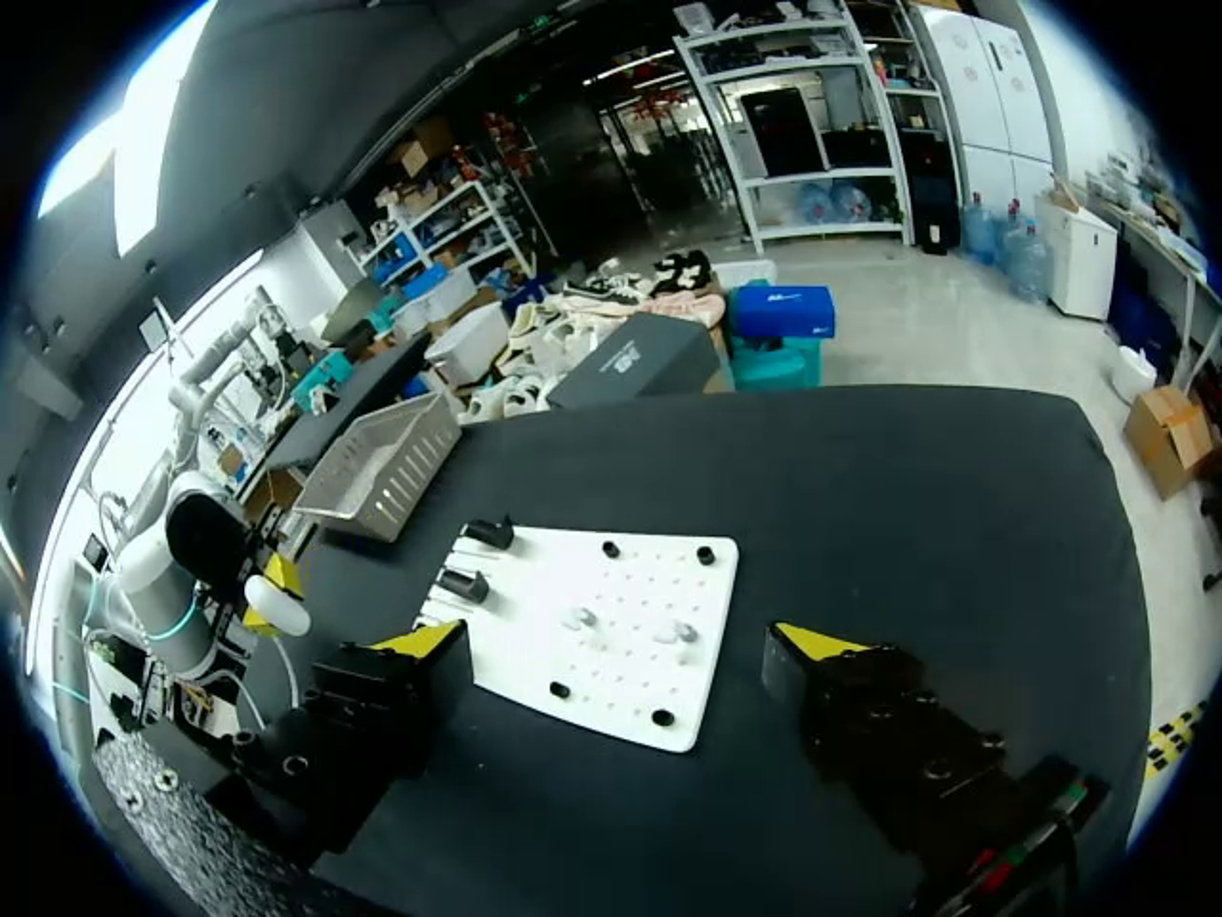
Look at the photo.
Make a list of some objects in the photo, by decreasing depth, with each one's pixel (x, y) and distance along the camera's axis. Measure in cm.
1. blue box: [758, 310]; 113.0 cm
2. white shoe: [485, 404]; 102.3 cm
3. white shoe: [526, 392]; 97.4 cm
4. dark gray shoebox: [652, 354]; 78.5 cm
5. gray plastic basket: [371, 480]; 66.8 cm
6. white pegboard: [617, 635]; 27.8 cm

